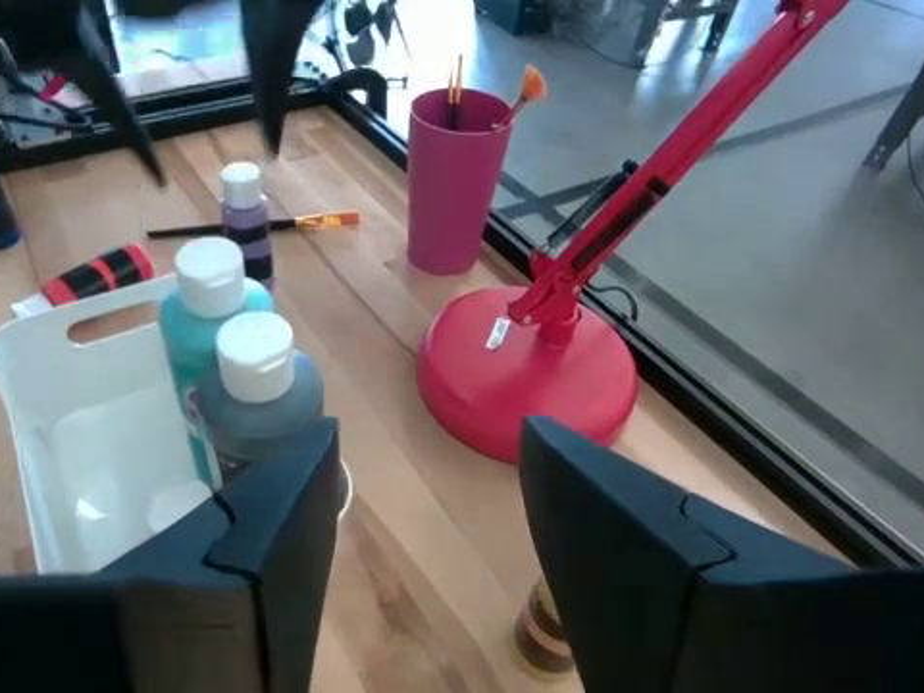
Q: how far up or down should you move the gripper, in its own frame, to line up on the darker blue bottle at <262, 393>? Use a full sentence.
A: The up/down move of the end effector in its own frame that lines it up with the darker blue bottle at <262, 393> is 4.2 centimetres down.
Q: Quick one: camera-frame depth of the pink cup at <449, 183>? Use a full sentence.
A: The z-distance from the camera to the pink cup at <449, 183> is 45.9 centimetres.
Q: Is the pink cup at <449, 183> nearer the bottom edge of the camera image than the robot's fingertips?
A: No.
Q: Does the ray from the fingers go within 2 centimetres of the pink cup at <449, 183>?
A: No.
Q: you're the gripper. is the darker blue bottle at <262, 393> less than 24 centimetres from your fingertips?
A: Yes.
